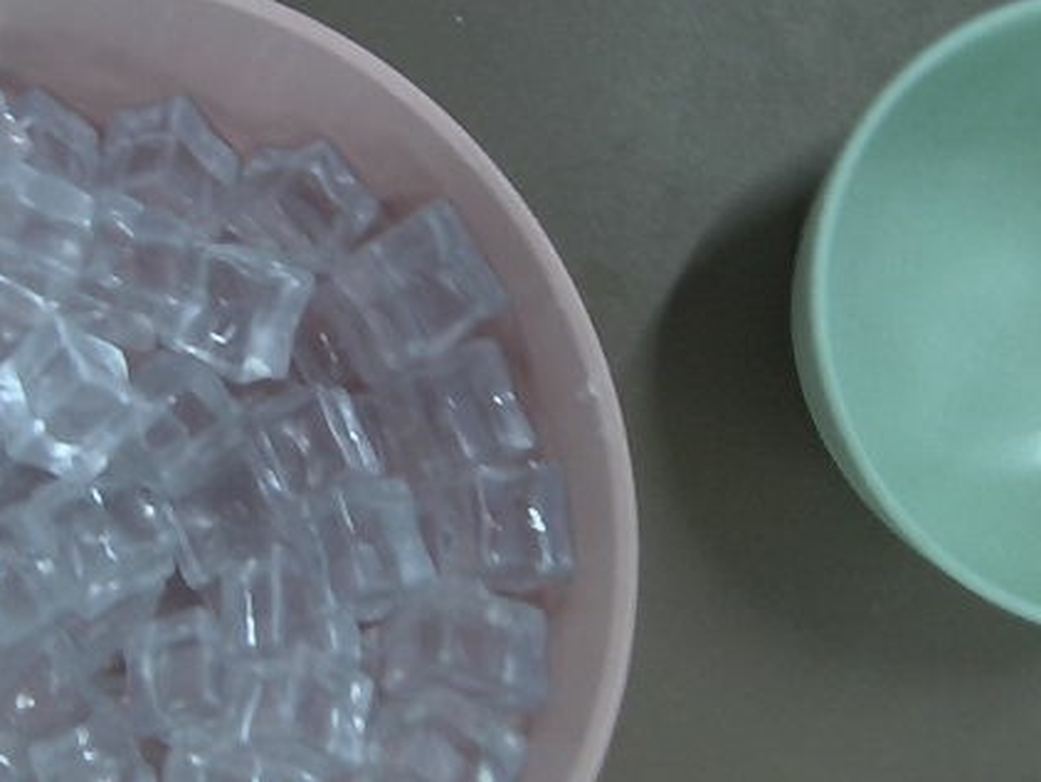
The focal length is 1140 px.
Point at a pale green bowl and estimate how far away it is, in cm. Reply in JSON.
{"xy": [975, 297], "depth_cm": 28.5}
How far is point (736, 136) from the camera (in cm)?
29.4
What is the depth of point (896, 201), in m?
0.271
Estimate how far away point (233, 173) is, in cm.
23.5
